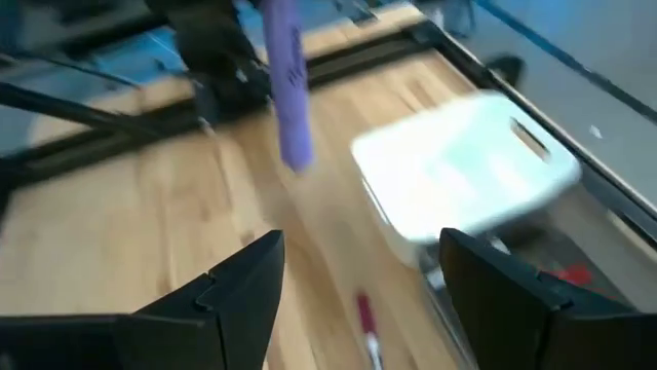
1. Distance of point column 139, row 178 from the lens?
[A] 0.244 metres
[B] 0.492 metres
[B]
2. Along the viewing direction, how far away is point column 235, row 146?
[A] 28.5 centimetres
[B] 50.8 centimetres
[B]
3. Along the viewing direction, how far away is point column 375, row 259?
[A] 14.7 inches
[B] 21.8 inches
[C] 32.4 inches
[A]
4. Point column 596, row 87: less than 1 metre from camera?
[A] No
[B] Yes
[A]
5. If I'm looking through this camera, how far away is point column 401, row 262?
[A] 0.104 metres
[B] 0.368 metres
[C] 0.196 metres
[B]
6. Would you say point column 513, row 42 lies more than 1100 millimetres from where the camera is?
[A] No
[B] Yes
[B]
